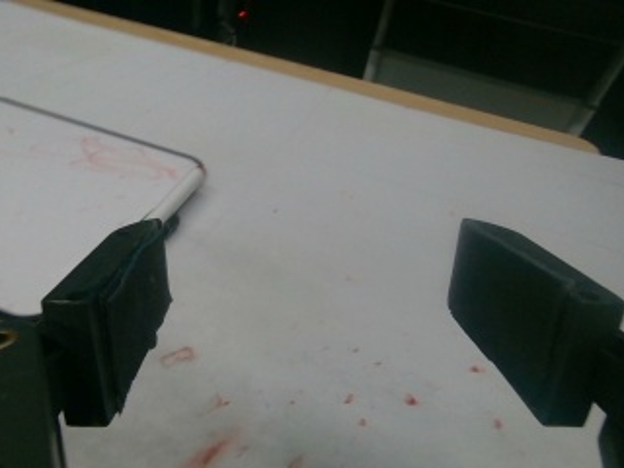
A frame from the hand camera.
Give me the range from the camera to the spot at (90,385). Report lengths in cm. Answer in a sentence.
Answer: The distance from the camera to the spot at (90,385) is 6.6 cm.
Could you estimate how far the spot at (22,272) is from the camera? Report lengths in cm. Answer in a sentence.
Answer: From the viewpoint of this photo, the spot at (22,272) is 19.5 cm away.
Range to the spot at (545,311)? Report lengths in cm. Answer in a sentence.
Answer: In camera coordinates, the spot at (545,311) has a depth of 7.7 cm.
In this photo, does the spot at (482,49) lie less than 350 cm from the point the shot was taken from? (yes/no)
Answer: yes
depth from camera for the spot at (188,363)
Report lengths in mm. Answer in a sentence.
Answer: In camera coordinates, the spot at (188,363) has a depth of 179 mm.
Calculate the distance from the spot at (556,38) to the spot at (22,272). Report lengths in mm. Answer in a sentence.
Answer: distance from the spot at (556,38) to the spot at (22,272) is roughly 1627 mm
